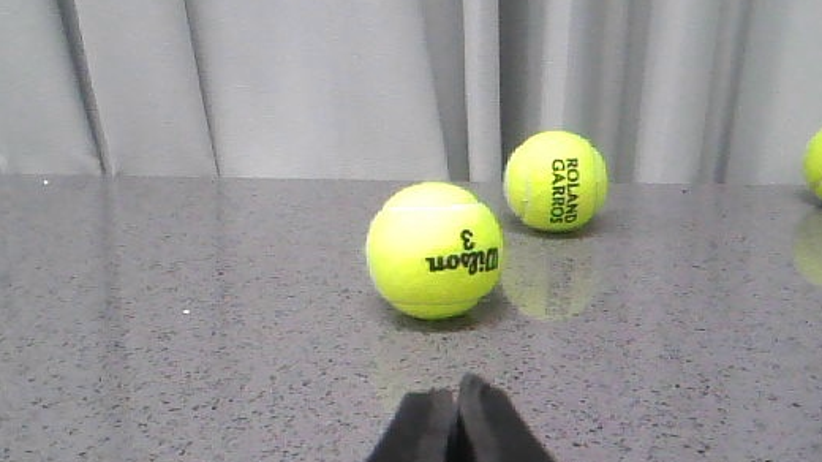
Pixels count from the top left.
Q1. What's the grasp width for the Wilson tennis ball @ <432, 247> (millimeters)?
A1. Around 66 mm across.

Q2. depth from camera for the Wilson tennis ball @ <432, 247>
Measure in millimeters.
A2. Close to 356 mm.

